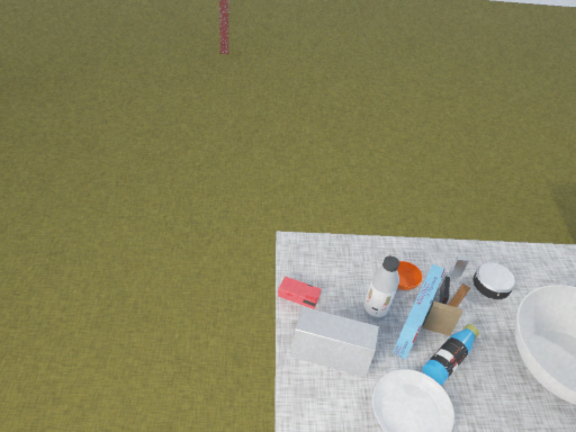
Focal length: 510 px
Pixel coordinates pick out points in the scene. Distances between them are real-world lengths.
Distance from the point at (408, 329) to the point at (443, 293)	0.182 m
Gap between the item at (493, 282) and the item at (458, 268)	0.026 m
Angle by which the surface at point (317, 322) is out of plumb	90 deg
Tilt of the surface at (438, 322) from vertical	0 deg
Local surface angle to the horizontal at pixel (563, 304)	61 deg
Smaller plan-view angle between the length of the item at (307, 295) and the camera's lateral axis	21 deg
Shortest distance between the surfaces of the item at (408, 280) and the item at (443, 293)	0.046 m
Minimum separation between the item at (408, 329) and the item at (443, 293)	0.014 m
